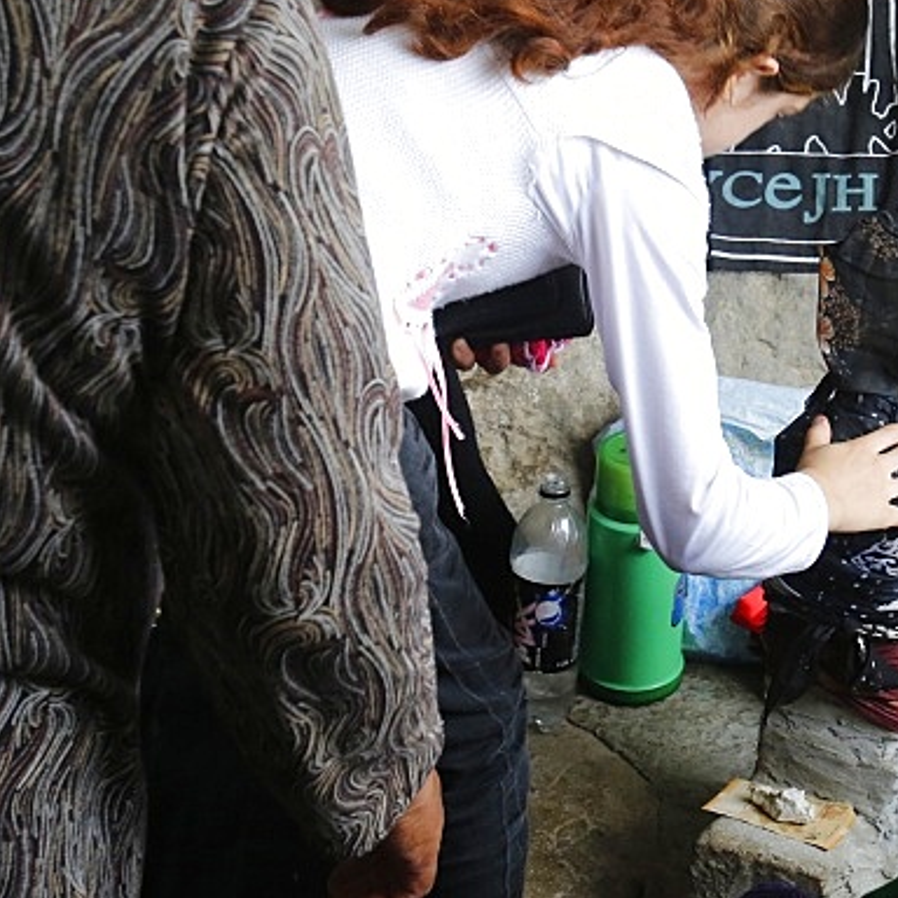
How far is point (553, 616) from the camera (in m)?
2.99
